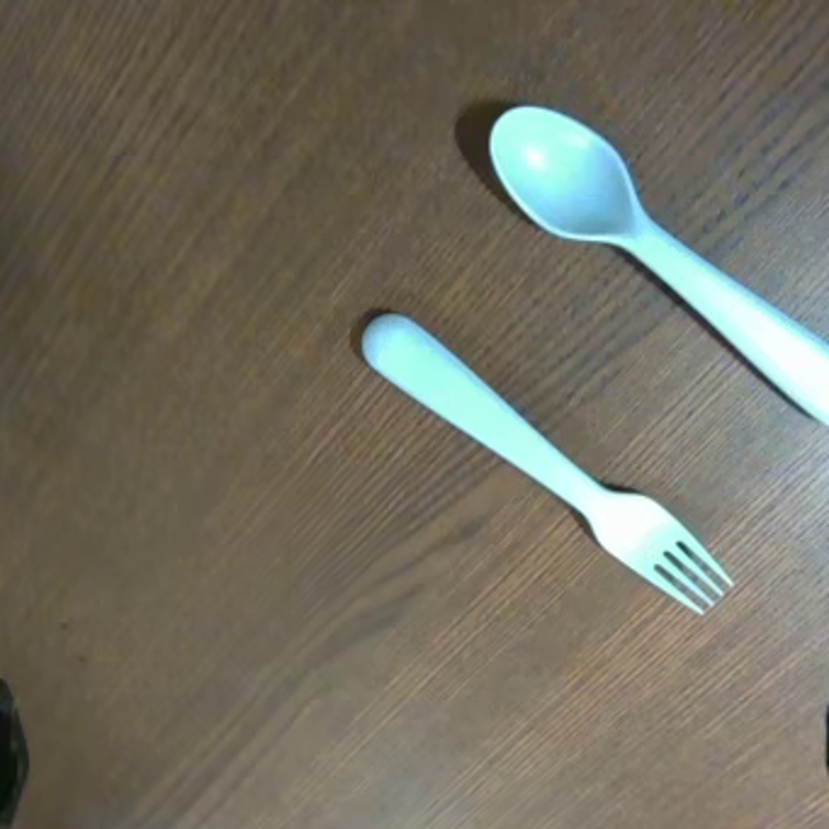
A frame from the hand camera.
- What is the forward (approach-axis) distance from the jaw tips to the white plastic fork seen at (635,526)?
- Estimated 18.0 cm.
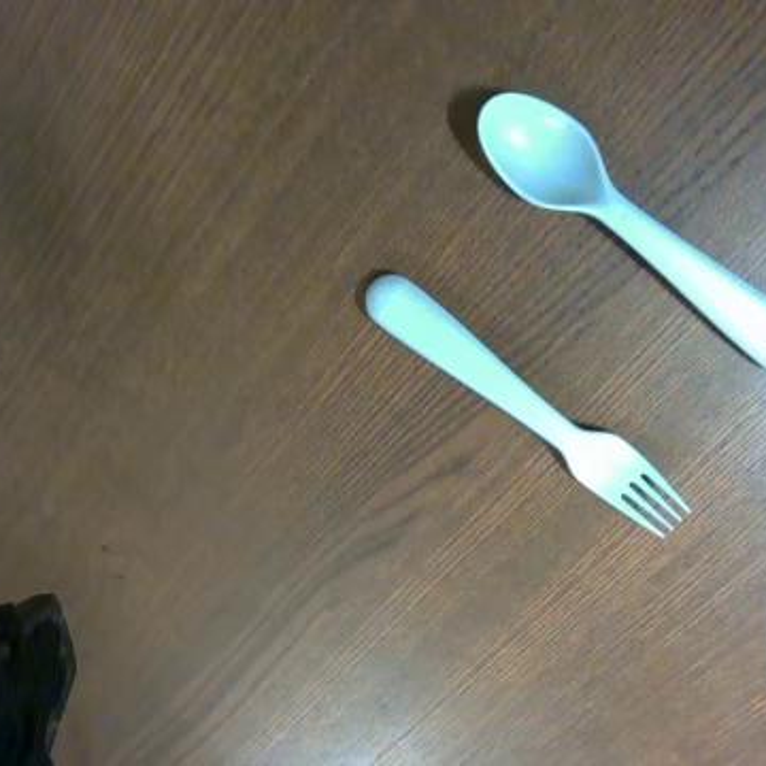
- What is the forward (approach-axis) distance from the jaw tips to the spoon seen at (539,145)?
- Estimated 20.1 cm.
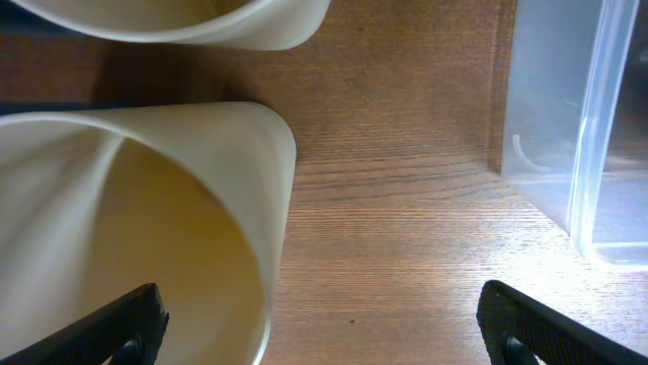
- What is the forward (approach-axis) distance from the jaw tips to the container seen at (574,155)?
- Estimated 6.2 cm.
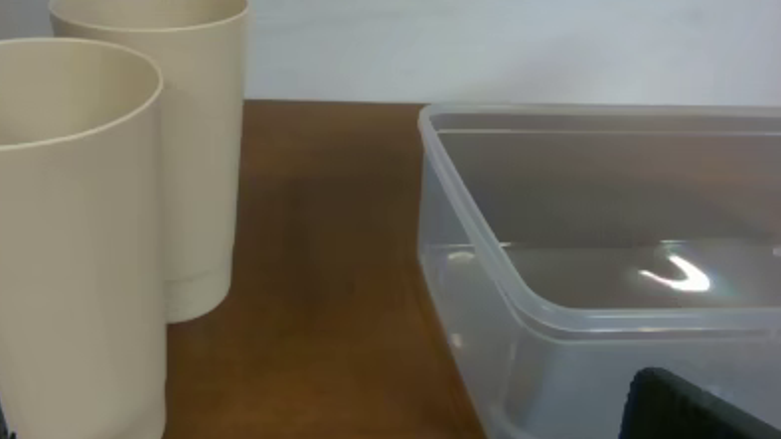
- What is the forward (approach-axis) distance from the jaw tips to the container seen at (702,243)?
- Estimated 31.2 cm.
